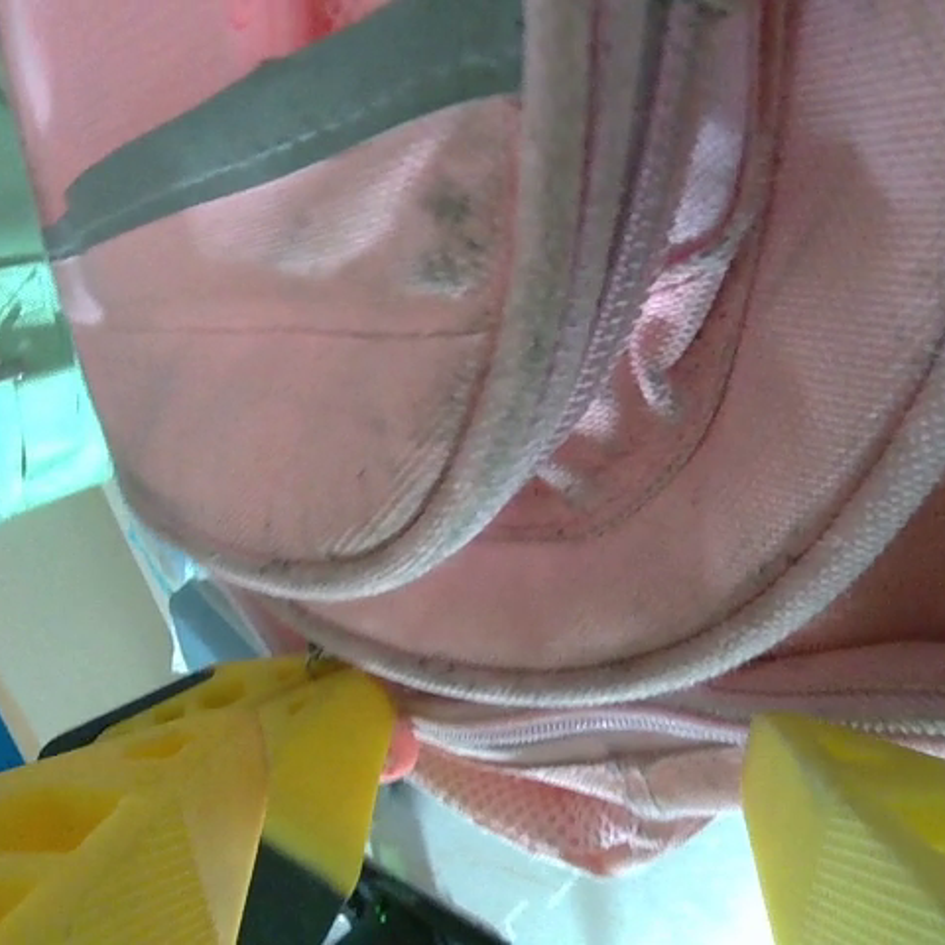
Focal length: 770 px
Determine whether the pink backpack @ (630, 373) is positioned to the right of the gripper in the frame. Yes or no? Yes.
Robot, how far forward along the tool axis is the pink backpack from your fingertips? 2.7 centimetres.
